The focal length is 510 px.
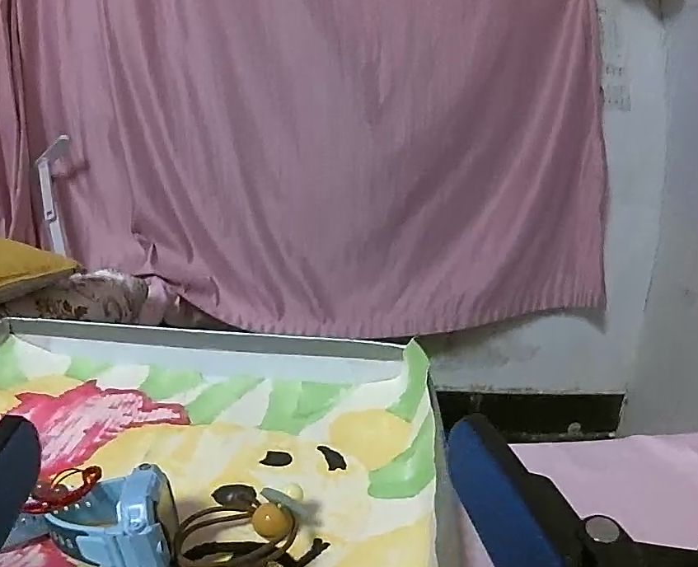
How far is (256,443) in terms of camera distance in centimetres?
29.1

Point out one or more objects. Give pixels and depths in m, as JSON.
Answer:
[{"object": "blue watch", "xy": [117, 527], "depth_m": 0.167}]

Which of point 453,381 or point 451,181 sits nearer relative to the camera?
point 451,181

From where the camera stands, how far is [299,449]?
11.43 inches

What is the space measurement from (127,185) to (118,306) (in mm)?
471

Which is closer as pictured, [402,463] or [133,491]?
[133,491]

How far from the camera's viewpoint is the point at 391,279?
1.34m

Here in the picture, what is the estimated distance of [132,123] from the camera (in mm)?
1246

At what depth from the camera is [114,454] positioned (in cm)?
26.6

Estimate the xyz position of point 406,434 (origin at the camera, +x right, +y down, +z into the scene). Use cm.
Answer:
(3.7, 9.0, 29.6)

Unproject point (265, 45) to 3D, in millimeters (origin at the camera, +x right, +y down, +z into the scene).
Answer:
(-185, -590, 1149)

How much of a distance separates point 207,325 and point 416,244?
24.67 inches

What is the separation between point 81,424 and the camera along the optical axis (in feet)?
0.94

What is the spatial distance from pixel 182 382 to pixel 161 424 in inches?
2.31

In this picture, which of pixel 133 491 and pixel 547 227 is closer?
pixel 133 491

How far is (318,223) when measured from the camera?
4.276ft

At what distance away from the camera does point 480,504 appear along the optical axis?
0.10 meters

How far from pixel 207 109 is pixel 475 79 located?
688 mm
